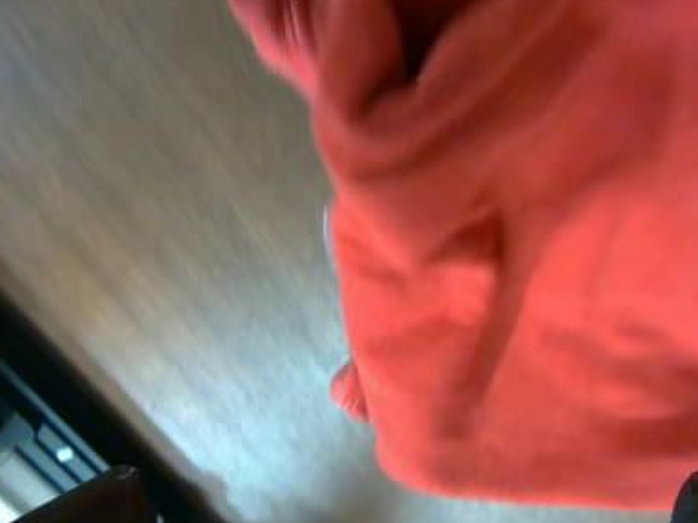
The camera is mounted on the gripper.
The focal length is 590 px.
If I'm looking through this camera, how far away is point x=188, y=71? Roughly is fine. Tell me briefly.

Point x=188, y=71 sits 22 cm from the camera.

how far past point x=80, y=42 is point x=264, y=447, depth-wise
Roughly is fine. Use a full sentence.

Along the viewing axis, point x=264, y=447 lies beyond point x=80, y=42 by 7 cm.

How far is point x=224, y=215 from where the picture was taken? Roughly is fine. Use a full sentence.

Relative to the camera, point x=224, y=215 sits at a depth of 24 cm.

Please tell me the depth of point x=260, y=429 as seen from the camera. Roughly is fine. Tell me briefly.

In camera coordinates, point x=260, y=429 has a depth of 29 cm.

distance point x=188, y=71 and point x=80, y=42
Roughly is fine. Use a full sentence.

Measured in 3D, the distance from point x=188, y=71 to point x=80, y=42 is 4 cm.

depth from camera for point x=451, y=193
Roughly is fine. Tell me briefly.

The image puts point x=451, y=193 at a depth of 16 cm.

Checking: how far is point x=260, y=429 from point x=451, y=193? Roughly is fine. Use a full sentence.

Measured in 3D, the distance from point x=260, y=429 to point x=451, y=193 is 18 cm.

